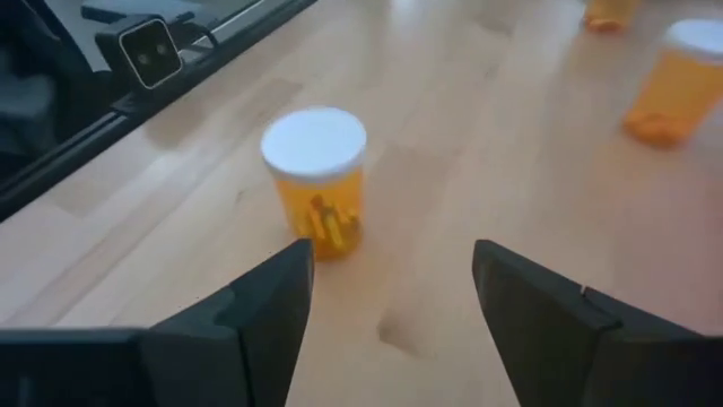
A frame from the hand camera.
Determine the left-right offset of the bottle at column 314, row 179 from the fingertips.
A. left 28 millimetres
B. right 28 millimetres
A. left 28 millimetres
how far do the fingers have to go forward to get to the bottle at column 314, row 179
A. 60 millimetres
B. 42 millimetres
B. 42 millimetres
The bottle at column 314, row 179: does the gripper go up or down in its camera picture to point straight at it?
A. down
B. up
B. up
